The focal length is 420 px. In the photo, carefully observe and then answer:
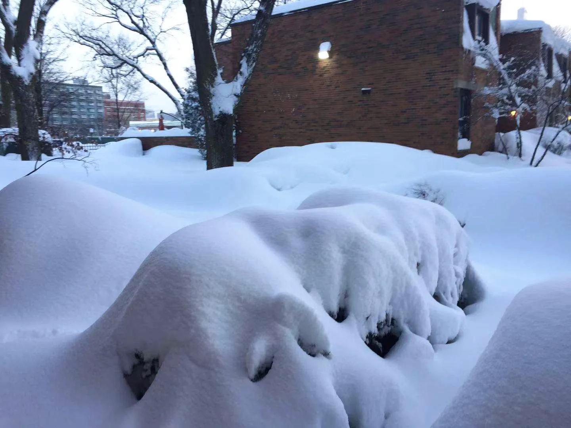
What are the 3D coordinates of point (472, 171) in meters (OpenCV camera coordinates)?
(4.79, -1.08, 10.70)

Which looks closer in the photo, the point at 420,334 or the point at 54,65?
the point at 420,334

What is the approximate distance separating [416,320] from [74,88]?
34.0 metres

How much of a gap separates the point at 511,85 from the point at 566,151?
5.15 meters

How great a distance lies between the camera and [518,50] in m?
18.0

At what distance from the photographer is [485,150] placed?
1605cm

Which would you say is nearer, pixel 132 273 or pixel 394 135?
pixel 132 273

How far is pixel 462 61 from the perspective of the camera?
12.7 metres

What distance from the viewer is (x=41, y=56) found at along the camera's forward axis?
19469 millimetres

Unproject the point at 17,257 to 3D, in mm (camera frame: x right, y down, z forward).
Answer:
(-1948, 315, 3039)

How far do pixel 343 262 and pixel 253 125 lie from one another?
15530 millimetres

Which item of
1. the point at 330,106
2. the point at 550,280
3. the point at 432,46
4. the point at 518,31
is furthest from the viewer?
the point at 518,31

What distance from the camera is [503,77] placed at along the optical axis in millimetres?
14031

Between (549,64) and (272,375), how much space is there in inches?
968

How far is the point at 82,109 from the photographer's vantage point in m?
51.8

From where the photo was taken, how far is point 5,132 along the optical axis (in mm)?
7355

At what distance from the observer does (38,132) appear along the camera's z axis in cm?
1100

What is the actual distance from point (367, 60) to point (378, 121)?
6.92 feet

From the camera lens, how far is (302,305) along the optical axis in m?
1.75

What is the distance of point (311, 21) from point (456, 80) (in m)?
5.71

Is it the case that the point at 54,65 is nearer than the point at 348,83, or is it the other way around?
the point at 348,83

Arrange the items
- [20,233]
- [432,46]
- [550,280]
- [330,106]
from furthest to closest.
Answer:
[330,106] → [432,46] → [20,233] → [550,280]

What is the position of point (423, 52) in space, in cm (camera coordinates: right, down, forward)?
(431, -506, 1309)
